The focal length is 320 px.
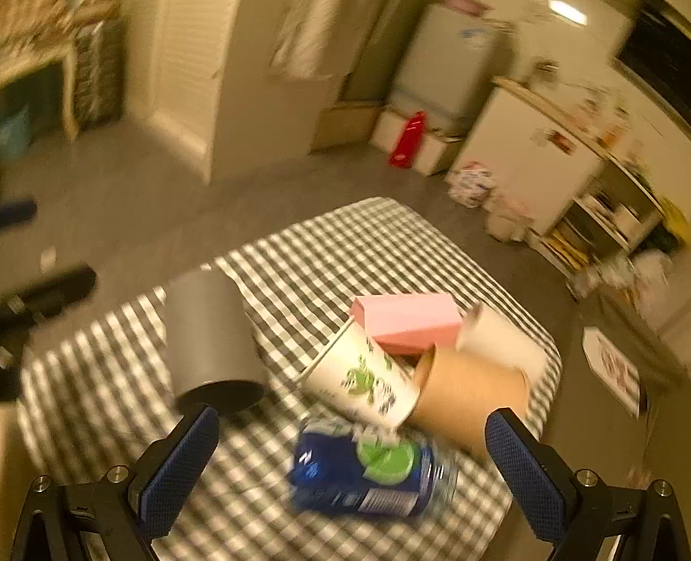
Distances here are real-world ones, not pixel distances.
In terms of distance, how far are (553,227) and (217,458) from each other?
2046mm

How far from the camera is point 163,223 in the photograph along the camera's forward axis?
1.014 meters

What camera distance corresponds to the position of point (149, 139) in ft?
4.498

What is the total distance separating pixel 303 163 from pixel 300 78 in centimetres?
47.9

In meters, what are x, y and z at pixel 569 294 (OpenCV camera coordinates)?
(1.326, 0.050, 1.567)

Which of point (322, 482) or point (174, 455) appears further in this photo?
point (322, 482)

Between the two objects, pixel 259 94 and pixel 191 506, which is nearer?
pixel 191 506

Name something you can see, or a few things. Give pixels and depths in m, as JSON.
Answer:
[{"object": "white printed cup", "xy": [362, 382], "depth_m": 0.218}, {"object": "brown paper cup", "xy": [468, 392], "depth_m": 0.220}, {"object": "grey cup", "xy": [209, 340], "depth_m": 0.192}, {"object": "pink box", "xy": [409, 319], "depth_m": 0.280}, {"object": "blue bottle", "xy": [370, 478], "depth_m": 0.166}]

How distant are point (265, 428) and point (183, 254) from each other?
2.917ft

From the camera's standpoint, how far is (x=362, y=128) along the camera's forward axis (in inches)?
73.46

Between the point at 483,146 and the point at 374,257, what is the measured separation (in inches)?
66.33

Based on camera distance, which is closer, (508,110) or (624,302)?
(624,302)

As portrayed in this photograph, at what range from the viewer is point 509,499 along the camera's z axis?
227 millimetres

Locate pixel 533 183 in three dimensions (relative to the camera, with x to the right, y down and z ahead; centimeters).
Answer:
(107.5, -59.4, 157.3)

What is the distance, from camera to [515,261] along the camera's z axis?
157.2 centimetres

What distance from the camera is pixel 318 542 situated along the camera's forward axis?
0.570 feet

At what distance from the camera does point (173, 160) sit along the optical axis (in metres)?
1.279

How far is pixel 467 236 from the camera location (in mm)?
1565
